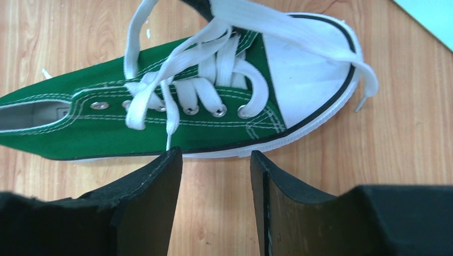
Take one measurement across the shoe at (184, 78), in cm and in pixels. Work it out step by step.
Physical size ≈ 21.6 cm
Edges: (41, 81), (375, 75)
Size in pixels = √((375 − 41)² + (81 − 75)²) = 334 px
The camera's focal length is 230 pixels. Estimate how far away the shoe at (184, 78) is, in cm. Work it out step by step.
Distance from the camera = focal length × physical size / size in pixels = 230 × 21.6 / 334 = 14.9 cm
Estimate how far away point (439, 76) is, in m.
0.16
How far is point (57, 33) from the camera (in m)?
0.22
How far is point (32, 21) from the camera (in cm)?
22.9
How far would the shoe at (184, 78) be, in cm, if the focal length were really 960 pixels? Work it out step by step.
Distance from the camera = focal length × physical size / size in pixels = 960 × 21.6 / 334 = 62.1 cm
